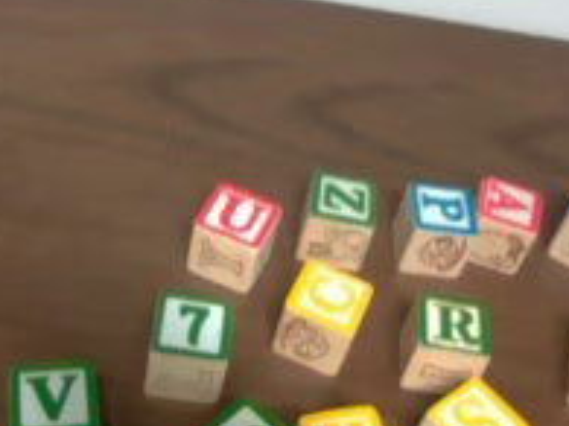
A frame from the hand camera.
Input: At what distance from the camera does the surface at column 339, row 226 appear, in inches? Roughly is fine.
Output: The depth is 16 inches.
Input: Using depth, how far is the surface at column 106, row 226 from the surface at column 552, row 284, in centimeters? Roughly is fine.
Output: Straight line: 21 centimeters.
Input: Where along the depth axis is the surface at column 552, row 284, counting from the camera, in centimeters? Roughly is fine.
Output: Around 45 centimeters.
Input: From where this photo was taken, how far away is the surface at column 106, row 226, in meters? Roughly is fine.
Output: Roughly 0.43 meters from the viewpoint.
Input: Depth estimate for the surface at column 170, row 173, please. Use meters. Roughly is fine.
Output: Maybe 0.46 meters.
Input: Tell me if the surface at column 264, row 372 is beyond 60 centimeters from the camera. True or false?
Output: false
